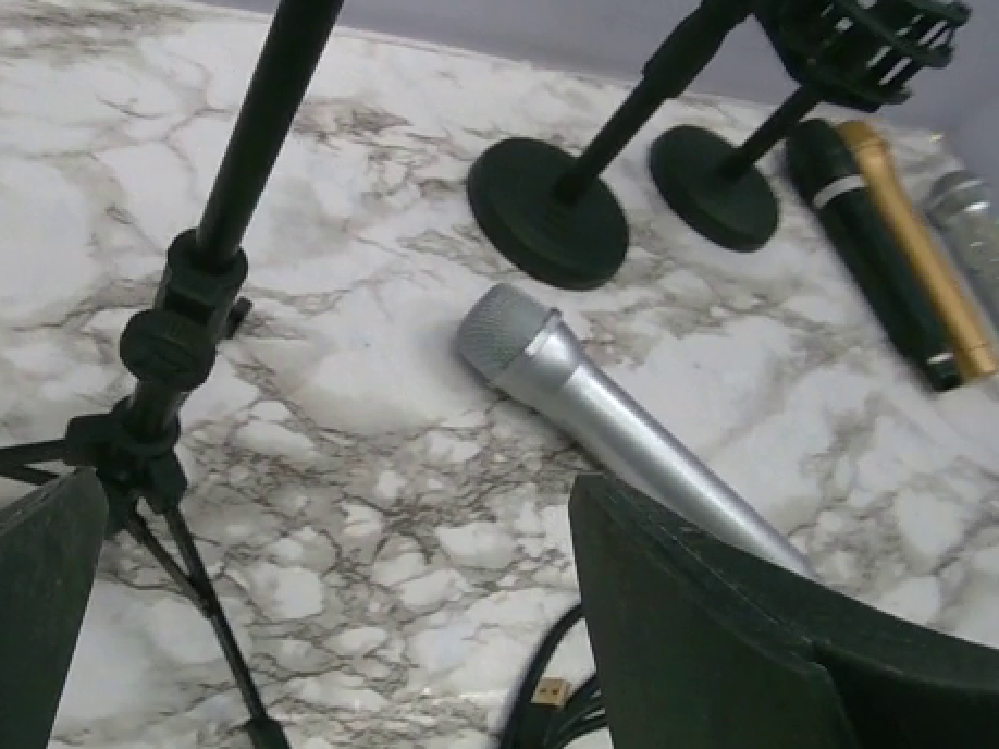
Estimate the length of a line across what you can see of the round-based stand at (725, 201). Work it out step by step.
Physical span ≈ 10.4 cm
Edge pixels: (660, 136), (765, 240)
Span in pixels = √((765 − 660)² + (240 − 136)²) = 148 px
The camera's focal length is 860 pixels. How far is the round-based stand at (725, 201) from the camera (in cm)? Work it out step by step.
Distance from the camera = focal length × physical span / span in pixels = 860 × 10.4 / 148 = 60.4 cm
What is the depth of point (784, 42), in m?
0.408
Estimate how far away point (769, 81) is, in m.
0.722
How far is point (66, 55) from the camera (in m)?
0.434
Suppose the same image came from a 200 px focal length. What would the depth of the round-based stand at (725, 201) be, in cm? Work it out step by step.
Distance from the camera = focal length × physical span / span in pixels = 200 × 10.4 / 148 = 14.1 cm
